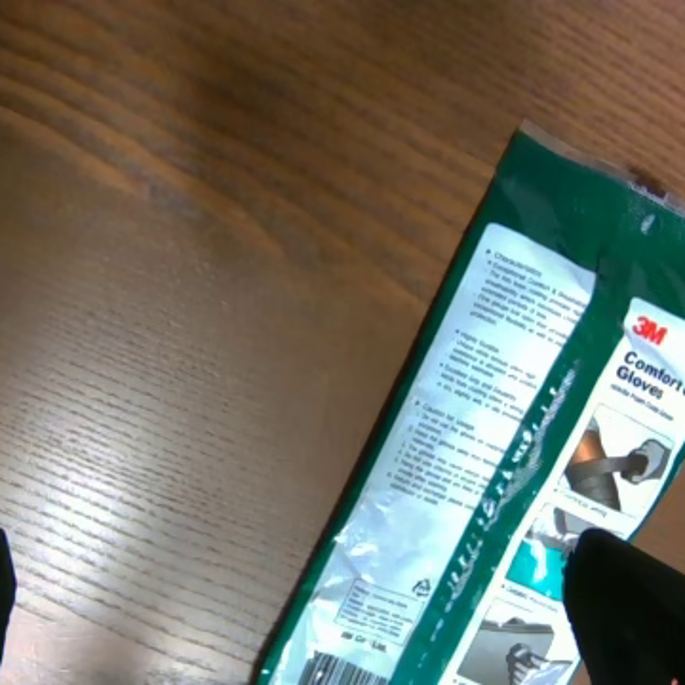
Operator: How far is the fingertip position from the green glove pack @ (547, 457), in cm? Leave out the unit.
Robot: 19.7
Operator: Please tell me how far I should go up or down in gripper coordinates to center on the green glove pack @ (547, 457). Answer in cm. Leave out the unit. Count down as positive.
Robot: 8.4
